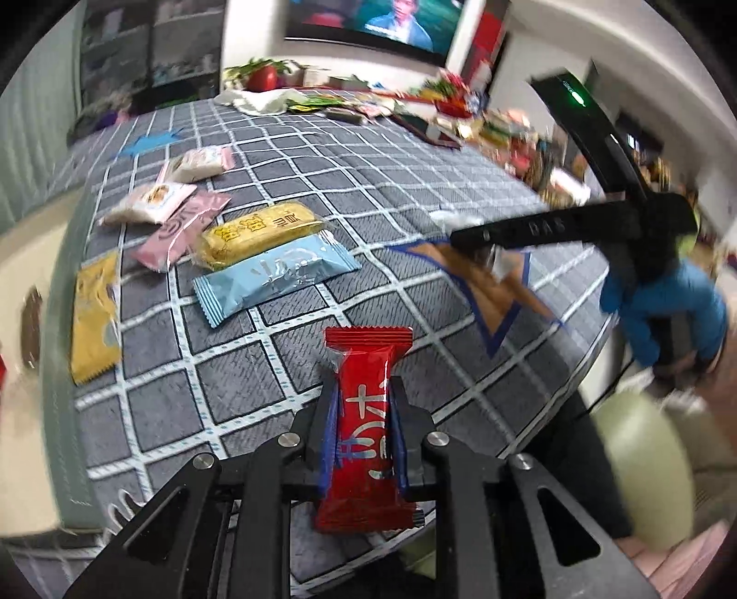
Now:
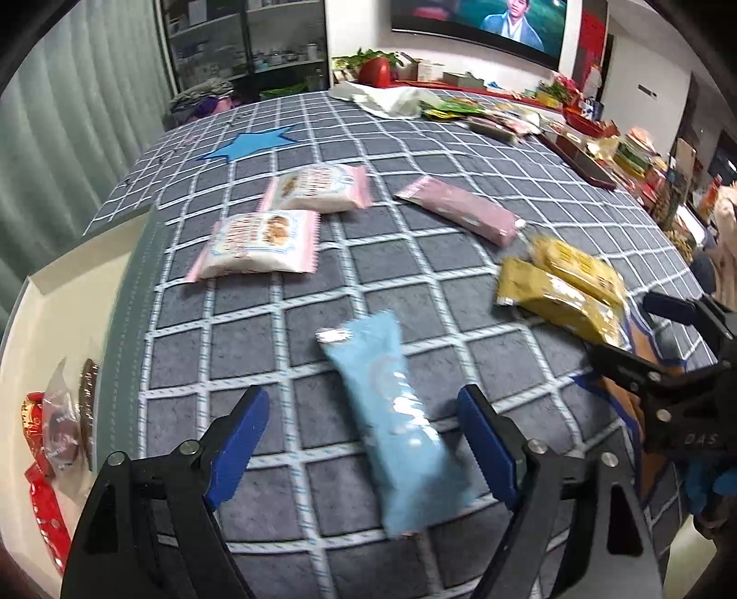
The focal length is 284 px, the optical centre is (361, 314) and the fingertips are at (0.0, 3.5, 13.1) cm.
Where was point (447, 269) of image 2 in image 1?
[282, 195]
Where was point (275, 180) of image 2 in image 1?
[167, 163]
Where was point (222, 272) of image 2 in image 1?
[121, 218]
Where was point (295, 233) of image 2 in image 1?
[170, 196]
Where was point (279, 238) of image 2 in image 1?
[156, 199]
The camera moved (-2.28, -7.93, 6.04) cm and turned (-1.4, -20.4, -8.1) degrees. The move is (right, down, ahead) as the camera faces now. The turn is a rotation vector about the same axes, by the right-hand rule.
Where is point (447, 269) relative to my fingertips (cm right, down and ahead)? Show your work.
In image 1: (282, 195)
Lens distortion: too large to triangulate
Estimated depth ≈ 15.7 cm
Right of the camera ≈ 4.9 cm
Down from the camera ≈ -2.6 cm
Offset = (right, down, depth) − fingertips = (4.9, -2.6, 15.7) − (0.0, 3.5, 13.1) = (4.9, -6.1, 2.6) cm
Is that point where the fingertips would close? no
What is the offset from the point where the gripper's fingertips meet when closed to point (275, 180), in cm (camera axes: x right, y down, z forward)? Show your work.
In image 1: (167, 163)
Lens distortion: too large to triangulate
Estimated depth ≈ 20.2 cm
Right of the camera ≈ -6.9 cm
Down from the camera ≈ -10.7 cm
Offset = (right, down, depth) − fingertips = (-6.9, -10.7, 20.2) − (0.0, 3.5, 13.1) = (-6.9, -14.2, 7.1) cm
Is that point where the fingertips would close? no
